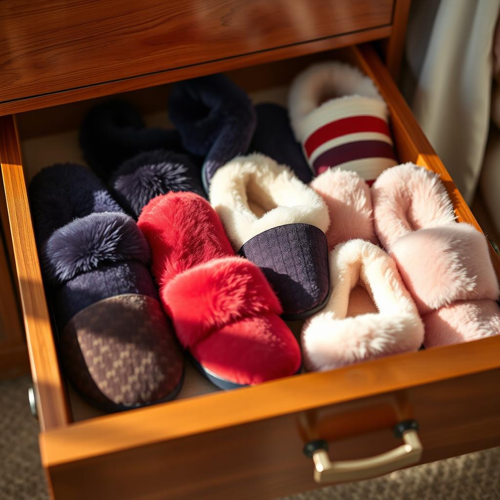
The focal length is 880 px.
**Question:** What's the z-distance of the pink fluffy slipper at (361, 311) from the camera in inches? Format: JSON
**Answer:** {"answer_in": 36.0}

**Question:** what is distance of the red fuzzy slipper at (216, 296) to the camera
(in inches) Format: JSON
**Answer:** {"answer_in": 33.2}

**Question:** How far is the spot at pixel (475, 288) located from the pink fluffy slipper at (361, 311) in inches? Format: JSON
**Answer:** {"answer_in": 4.7}

**Question:** What's the front-to-back distance from the cream fur slipper at (276, 229) to the spot at pixel (148, 118), relative to the camera in inches? Format: JSON
**Answer:** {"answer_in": 10.5}

